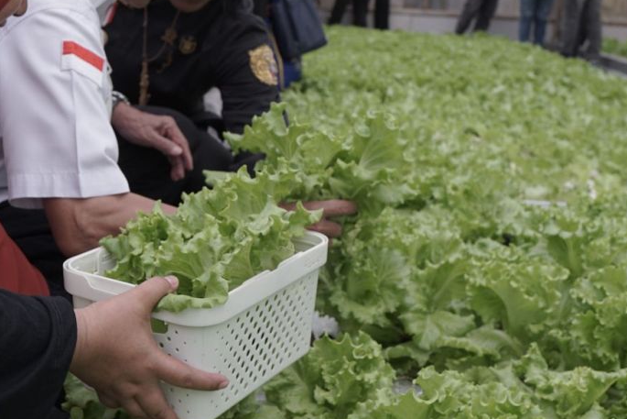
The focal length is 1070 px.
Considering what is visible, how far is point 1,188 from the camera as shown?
9.03 feet

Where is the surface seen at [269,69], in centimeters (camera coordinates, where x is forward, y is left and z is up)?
(394, 16, 52)

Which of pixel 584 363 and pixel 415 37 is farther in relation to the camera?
pixel 415 37

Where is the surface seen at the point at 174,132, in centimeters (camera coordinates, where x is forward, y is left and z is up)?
(329, 43, 24)

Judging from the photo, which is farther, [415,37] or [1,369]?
[415,37]

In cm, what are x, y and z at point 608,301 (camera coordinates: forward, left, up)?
(278, -75, -23)

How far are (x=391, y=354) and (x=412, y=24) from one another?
54.0 ft

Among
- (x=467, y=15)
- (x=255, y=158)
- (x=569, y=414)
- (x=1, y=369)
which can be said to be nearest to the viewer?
(x=1, y=369)

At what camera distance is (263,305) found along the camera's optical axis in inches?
81.8

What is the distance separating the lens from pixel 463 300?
3.16m

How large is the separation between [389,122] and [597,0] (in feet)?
37.7

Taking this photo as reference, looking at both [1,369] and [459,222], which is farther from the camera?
[459,222]

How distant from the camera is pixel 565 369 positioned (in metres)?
2.92

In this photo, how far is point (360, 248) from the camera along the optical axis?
288 centimetres

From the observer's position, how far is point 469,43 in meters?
12.9

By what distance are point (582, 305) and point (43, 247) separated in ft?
4.91

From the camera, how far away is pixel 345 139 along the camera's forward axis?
2650 mm

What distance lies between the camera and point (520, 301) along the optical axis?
9.65ft

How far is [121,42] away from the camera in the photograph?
388 centimetres

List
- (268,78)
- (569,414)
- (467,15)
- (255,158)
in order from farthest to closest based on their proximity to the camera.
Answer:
(467,15), (268,78), (255,158), (569,414)

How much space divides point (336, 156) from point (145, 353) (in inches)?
36.5

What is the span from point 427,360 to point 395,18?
16423mm

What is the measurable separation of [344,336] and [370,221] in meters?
0.39
